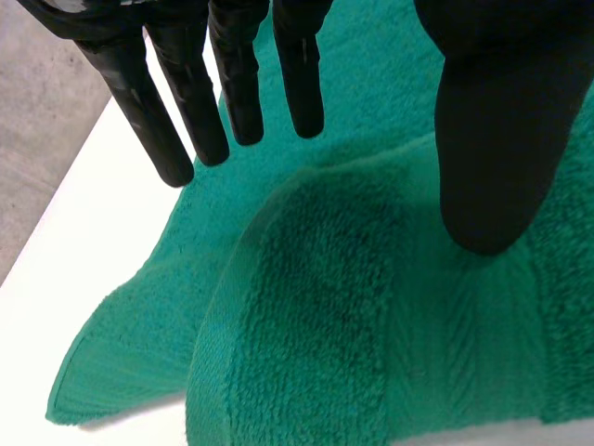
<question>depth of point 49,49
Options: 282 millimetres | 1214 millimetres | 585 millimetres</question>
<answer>585 millimetres</answer>
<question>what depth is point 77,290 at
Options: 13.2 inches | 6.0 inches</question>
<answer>13.2 inches</answer>
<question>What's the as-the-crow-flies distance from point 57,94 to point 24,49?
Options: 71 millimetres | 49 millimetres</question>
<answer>71 millimetres</answer>
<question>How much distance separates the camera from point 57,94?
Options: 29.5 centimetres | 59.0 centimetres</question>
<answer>59.0 centimetres</answer>
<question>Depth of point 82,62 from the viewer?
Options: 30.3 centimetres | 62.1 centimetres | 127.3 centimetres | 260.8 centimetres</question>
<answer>62.1 centimetres</answer>
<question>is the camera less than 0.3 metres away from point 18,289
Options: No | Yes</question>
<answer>No</answer>
